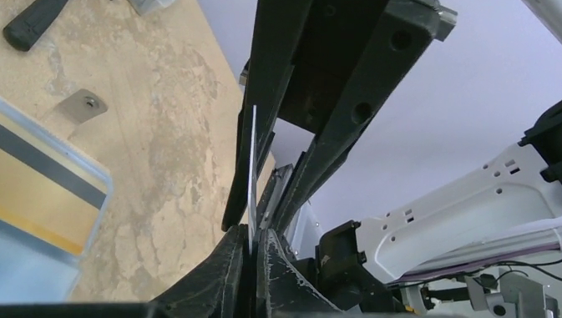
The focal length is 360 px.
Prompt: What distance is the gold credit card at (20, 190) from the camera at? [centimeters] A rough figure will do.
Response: 20

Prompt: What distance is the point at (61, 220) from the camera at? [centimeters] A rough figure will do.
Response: 22

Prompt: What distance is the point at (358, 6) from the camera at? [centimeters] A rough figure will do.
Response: 15

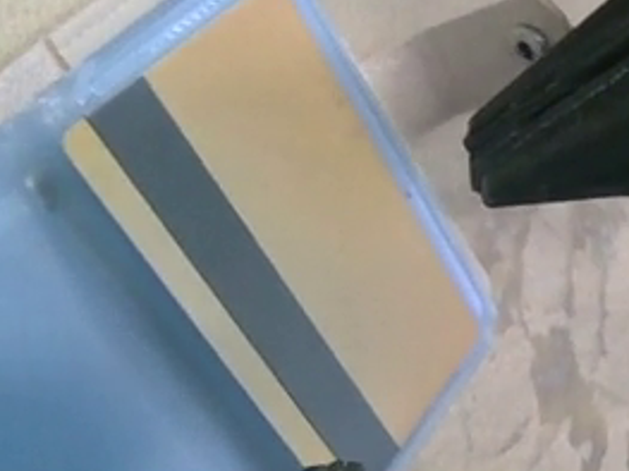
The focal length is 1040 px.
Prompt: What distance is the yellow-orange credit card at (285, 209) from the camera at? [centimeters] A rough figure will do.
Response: 19

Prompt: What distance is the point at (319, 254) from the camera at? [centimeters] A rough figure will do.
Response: 20

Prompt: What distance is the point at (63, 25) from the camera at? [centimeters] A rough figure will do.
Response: 19

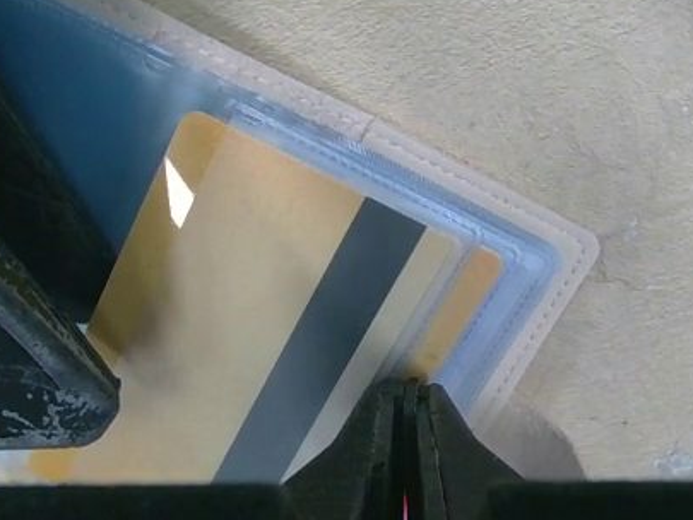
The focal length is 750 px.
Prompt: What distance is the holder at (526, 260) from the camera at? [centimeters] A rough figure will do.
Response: 16

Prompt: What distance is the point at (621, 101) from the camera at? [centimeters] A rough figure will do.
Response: 15

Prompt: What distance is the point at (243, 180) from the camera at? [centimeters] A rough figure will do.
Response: 15

